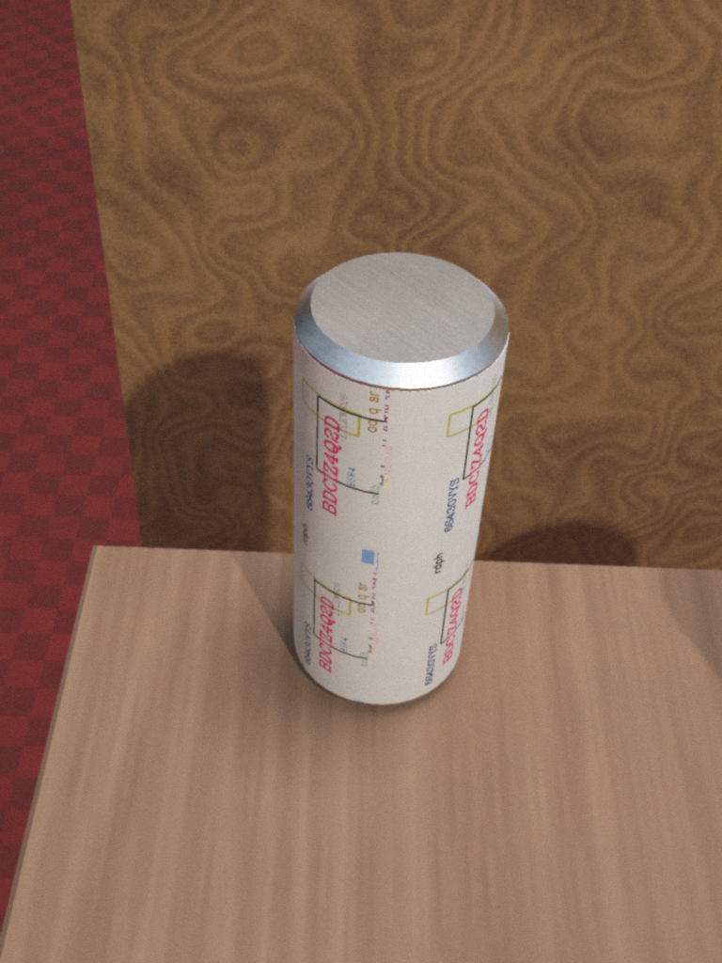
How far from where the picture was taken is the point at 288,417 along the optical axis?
521 mm

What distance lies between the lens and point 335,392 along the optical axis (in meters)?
0.287

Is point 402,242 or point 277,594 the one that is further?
point 402,242

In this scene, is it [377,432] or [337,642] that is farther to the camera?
[337,642]

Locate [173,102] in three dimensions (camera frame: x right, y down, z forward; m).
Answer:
(-0.065, -0.131, 0.419)

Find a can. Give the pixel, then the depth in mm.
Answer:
(390, 468), 297 mm

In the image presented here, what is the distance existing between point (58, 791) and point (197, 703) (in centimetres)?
4.8

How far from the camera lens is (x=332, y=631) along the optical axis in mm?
349

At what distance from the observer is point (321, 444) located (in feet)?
0.992

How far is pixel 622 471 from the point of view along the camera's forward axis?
540 mm

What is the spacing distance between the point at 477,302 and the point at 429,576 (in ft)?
0.255

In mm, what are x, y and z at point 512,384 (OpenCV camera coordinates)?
(63, -41, 506)

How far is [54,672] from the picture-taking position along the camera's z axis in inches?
45.51

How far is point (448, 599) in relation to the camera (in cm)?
34.3

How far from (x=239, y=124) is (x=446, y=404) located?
187 millimetres

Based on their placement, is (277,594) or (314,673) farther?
(277,594)

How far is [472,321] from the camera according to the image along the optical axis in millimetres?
292

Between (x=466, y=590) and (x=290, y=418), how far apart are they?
18.8 centimetres
